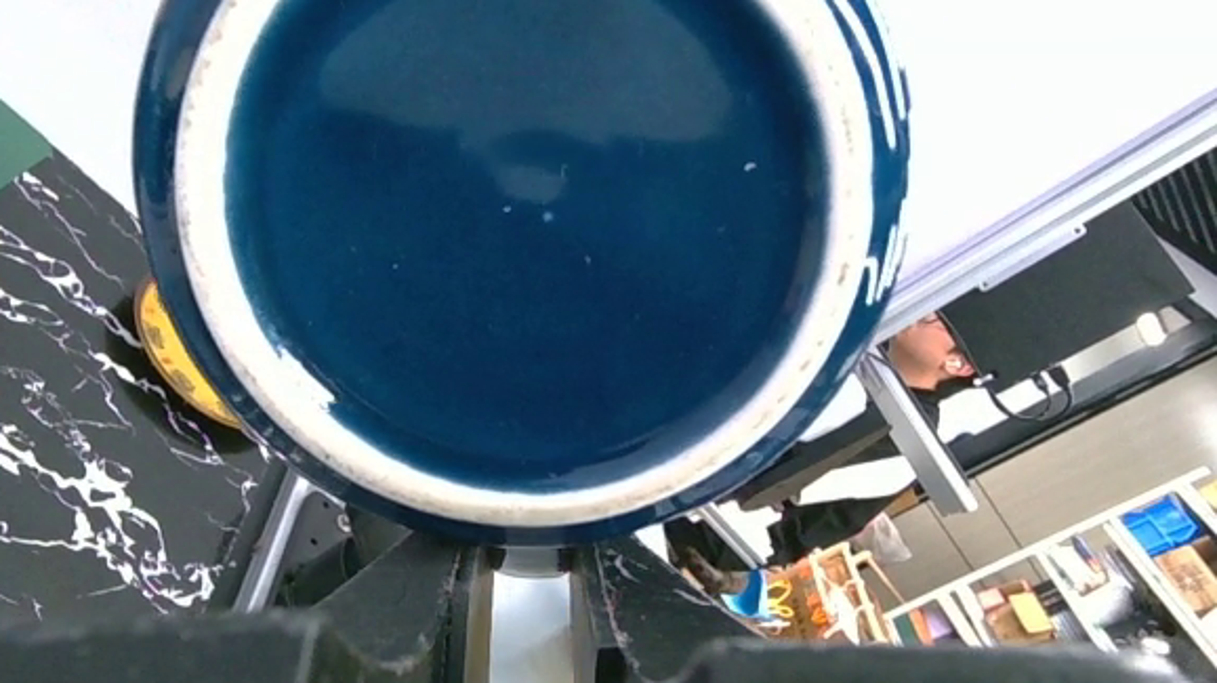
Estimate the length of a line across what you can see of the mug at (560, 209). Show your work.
Actual span ≈ 7.7 cm
Edge pixels: (139, 209), (898, 209)
Span in pixels = 898 - 139 = 759 px
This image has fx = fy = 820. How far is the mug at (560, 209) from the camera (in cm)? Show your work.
Depth = focal length × actual span / span in pixels = 820 × 7.7 / 759 = 8.3 cm
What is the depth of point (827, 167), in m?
0.081
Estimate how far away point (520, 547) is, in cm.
10.1
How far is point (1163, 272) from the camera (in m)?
0.814
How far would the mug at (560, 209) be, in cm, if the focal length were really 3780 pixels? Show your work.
Depth = focal length × actual span / span in pixels = 3780 × 7.7 / 759 = 38.3 cm
